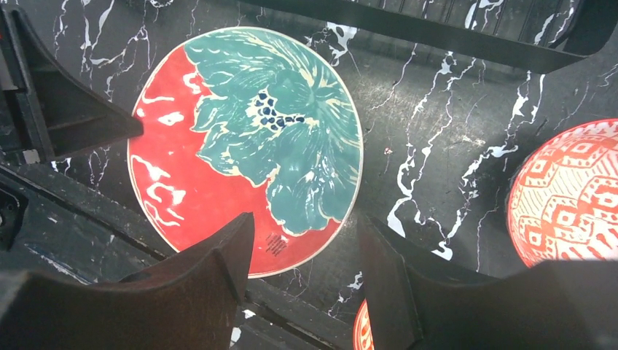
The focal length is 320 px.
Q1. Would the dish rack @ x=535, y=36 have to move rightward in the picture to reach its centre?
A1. No

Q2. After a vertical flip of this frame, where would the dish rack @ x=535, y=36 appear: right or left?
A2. Right

